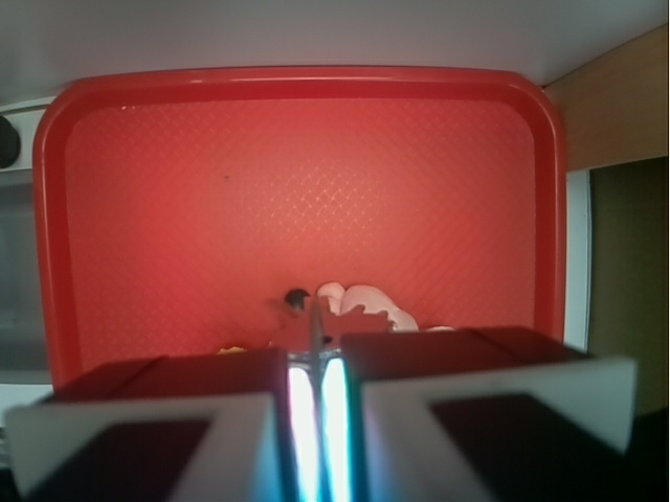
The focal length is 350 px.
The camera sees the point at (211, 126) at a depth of 25.7 cm.
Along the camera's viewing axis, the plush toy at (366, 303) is 24.2 cm out.
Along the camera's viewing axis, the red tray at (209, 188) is 26.0 cm out.
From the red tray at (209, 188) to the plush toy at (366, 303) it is 14.5 cm.
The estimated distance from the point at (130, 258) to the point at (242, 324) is 10.0 cm.
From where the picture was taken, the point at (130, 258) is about 26.0 cm away.
